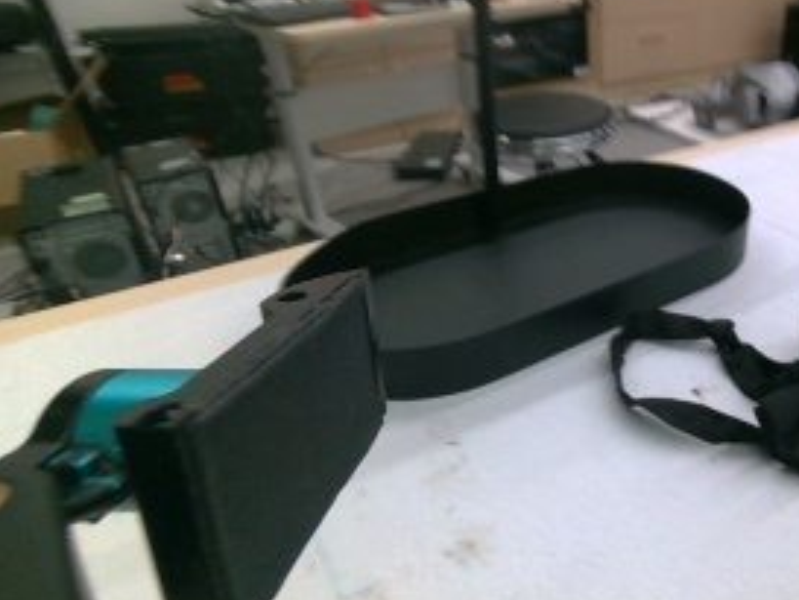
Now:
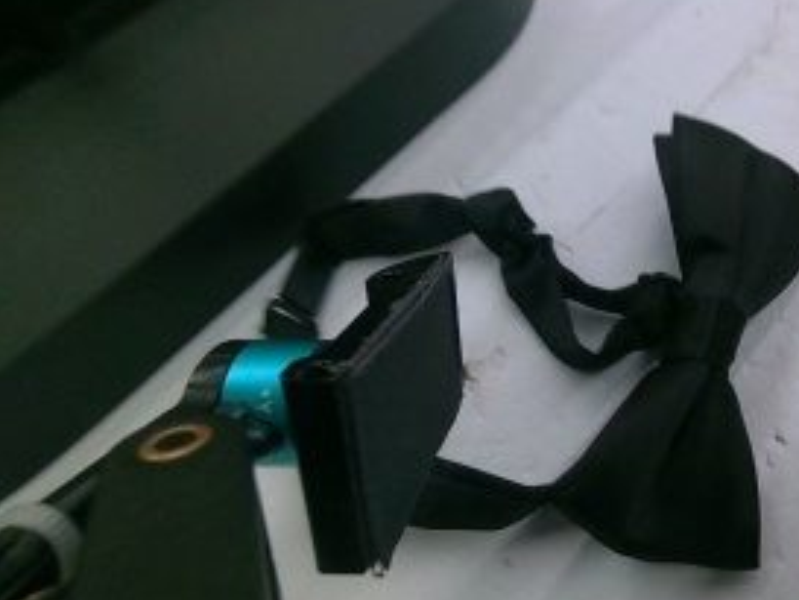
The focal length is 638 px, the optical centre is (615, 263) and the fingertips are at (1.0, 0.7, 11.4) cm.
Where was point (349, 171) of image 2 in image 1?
[644, 304]
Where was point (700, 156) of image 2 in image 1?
out of view
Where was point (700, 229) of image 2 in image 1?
out of view
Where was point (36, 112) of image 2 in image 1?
[477, 256]
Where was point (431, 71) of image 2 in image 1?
[693, 272]
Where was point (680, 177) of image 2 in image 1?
out of view
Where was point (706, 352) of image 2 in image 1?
out of view
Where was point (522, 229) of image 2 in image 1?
[734, 339]
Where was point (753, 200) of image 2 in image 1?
out of view
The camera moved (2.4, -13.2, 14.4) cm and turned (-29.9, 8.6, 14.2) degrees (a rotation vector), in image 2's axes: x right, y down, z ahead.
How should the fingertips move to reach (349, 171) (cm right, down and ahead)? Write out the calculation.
Match in image 1: (644, 304)
Lens distortion: small
Without the rotation = (644, 304) rotated by (29.9, -8.6, -14.2) degrees = (509, -45)
Shift in y = -45 − 171 = -216 px
Pixels from centre = -45 − 263 = -308 px
Depth = (focal length × move down − pixels from centre × move ahead) ÷ shift = (638 × (-13.2) − (-308) × 14.4) ÷ (-216) = (-8421.6 − (-4435.2)) ÷ (-216) = -3986.4 ÷ (-216) = 18.5 cm
Right of the camera = (x − centre x) × depth ÷ focal length = (349 − 615) × 18.5 ÷ 638 = -7.7 cm
Down from the camera = (y − centre y) × depth ÷ focal length = (171 − 263) × 18.5 ÷ 638 = -2.7 cm
Offset = (right, down, depth) − fingertips = (-7.7, -2.7, 18.5) − (1.0, 0.7, 11.4) = (-8.7, -3.4, 7.1) cm
If I closed now, would that point be between the fingertips? no
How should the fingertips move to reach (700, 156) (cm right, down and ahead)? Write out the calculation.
Match in image 1: out of view, so can't triangulate
Estimated depth ≈ 16.2 cm
Right of the camera = (x − centre x) × depth ÷ focal length = (700 − 615) × 16.2 ÷ 638 = 2.2 cm
Down from the camera = (y − centre y) × depth ÷ focal length = (156 − 263) × 16.2 ÷ 638 = -2.7 cm
Offset = (right, down, depth) − fingertips = (2.2, -2.7, 16.2) − (1.0, 0.7, 11.4) = (1.2, -3.4, 4.8) cm
If I closed now, would that point be between the fingertips? no
